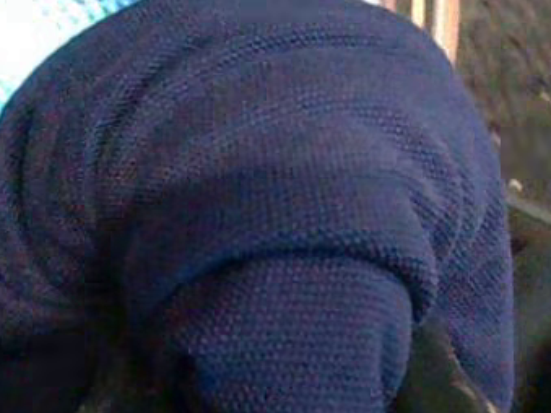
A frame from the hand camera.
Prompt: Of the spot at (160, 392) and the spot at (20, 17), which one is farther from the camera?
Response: The spot at (20, 17).

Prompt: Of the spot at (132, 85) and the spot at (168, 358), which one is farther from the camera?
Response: The spot at (132, 85).

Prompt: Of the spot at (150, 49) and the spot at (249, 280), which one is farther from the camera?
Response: The spot at (150, 49).

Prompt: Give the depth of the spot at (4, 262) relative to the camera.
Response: 9.6 centimeters.

